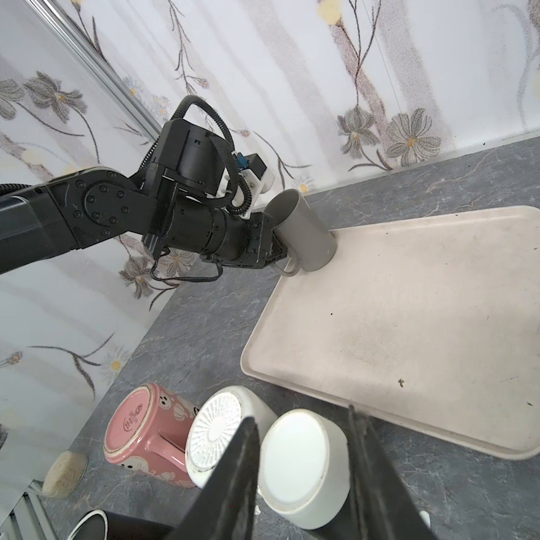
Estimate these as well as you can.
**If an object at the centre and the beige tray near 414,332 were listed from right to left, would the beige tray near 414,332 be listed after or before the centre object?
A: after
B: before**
B

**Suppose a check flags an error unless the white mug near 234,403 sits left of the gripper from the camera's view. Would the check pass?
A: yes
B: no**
A

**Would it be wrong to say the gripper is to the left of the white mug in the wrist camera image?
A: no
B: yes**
B

